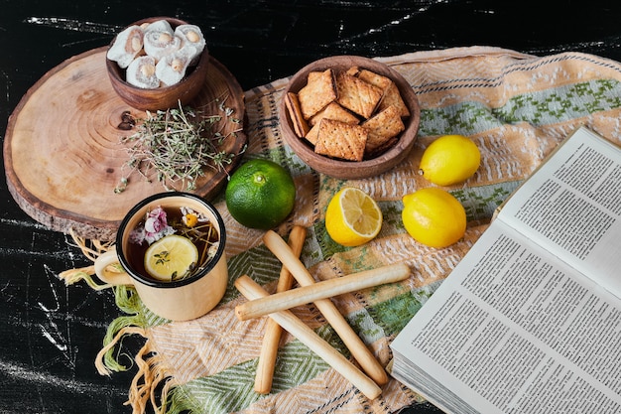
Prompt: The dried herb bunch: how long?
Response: Along its longest axis, the dried herb bunch measures 0.123 metres.

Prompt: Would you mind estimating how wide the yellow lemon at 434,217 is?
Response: The width across the yellow lemon at 434,217 works out to 0.057 metres.

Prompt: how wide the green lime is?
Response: A gripper closing on the green lime needs an opening of about 0.056 metres.

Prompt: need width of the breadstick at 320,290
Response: The width across the breadstick at 320,290 works out to 0.014 metres.

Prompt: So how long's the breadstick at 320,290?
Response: The longest visible dimension of the breadstick at 320,290 is 0.143 metres.

